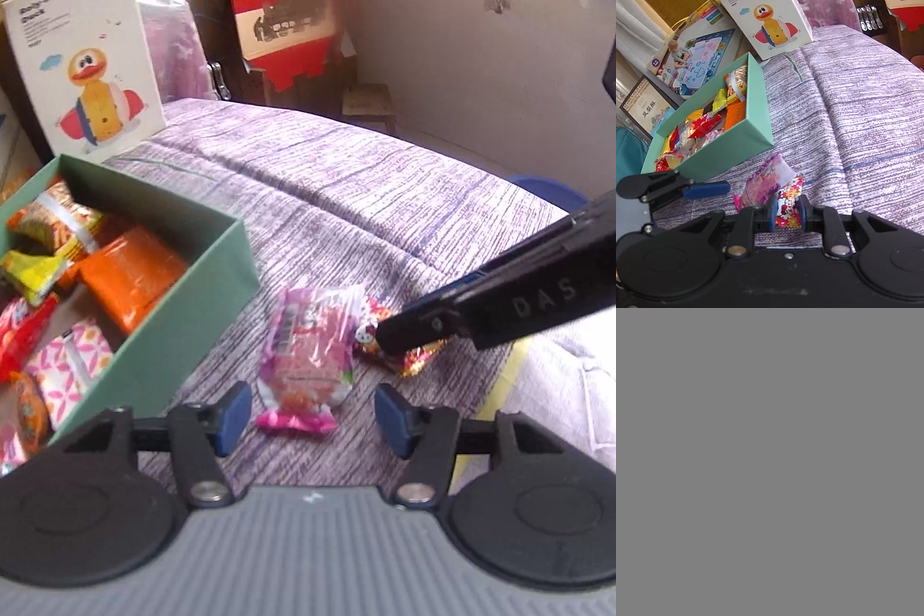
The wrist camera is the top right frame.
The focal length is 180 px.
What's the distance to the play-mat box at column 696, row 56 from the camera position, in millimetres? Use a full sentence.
The distance between the lens and the play-mat box at column 696, row 56 is 431 millimetres.

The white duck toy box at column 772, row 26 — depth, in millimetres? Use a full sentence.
Looking through the camera, the white duck toy box at column 772, row 26 is about 322 millimetres away.

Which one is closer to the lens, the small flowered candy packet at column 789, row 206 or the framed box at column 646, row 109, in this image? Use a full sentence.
Between the framed box at column 646, row 109 and the small flowered candy packet at column 789, row 206, the nearer to the camera turns out to be the small flowered candy packet.

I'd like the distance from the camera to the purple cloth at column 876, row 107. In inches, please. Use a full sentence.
Seen from the camera, the purple cloth at column 876, row 107 lies at a depth of 7.0 inches.

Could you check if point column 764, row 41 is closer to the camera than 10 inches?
No

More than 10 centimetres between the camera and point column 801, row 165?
Yes

